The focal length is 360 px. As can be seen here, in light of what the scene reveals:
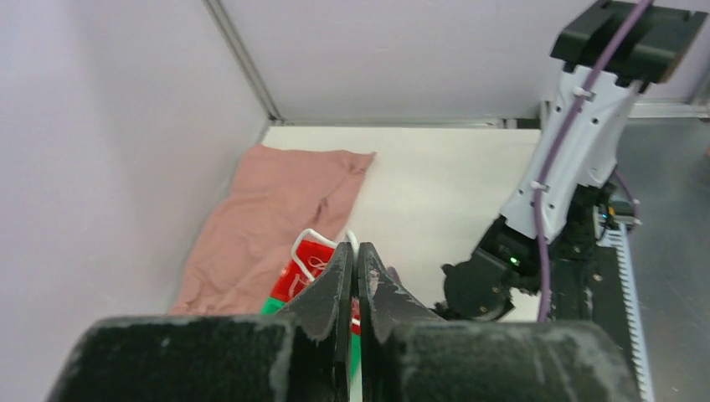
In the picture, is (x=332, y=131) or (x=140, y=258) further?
(x=332, y=131)

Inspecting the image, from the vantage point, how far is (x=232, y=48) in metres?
0.908

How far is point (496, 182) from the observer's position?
754mm

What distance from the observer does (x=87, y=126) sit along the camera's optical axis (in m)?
0.602

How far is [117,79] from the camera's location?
25.36 inches

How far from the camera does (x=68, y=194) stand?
22.84 inches

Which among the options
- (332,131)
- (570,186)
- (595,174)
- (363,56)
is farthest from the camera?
(332,131)

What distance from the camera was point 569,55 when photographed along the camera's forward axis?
33.1cm

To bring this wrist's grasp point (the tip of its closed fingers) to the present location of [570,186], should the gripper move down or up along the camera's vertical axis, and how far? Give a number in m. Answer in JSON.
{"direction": "up", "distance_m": 0.034}

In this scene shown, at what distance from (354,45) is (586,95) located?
0.620 meters

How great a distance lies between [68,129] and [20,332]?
1.031 ft

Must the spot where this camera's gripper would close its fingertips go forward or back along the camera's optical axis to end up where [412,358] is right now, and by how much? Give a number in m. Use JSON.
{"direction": "back", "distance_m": 0.117}

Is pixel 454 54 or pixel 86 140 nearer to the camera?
pixel 86 140

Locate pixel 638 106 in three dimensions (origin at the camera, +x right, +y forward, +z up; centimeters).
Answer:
(59.4, 76.6, 20.4)

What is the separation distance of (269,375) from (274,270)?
69.2 cm

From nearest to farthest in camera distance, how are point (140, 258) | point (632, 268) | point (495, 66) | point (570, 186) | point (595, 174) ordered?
point (570, 186) → point (595, 174) → point (632, 268) → point (140, 258) → point (495, 66)

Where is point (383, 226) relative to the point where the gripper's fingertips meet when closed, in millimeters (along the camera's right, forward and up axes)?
(50, 605, -32)

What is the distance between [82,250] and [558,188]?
0.719 m

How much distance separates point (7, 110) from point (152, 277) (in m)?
0.371

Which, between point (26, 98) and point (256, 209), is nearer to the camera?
point (26, 98)

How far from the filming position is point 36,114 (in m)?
0.535

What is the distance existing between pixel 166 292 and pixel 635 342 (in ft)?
2.799

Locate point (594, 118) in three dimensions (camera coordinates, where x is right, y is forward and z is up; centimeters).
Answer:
(22.0, 33.7, 7.8)

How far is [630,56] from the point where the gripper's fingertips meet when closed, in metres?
0.311

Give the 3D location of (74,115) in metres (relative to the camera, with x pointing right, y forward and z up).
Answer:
(-0.466, 0.583, 0.141)

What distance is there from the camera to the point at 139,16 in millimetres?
675

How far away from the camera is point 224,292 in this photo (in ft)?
2.360
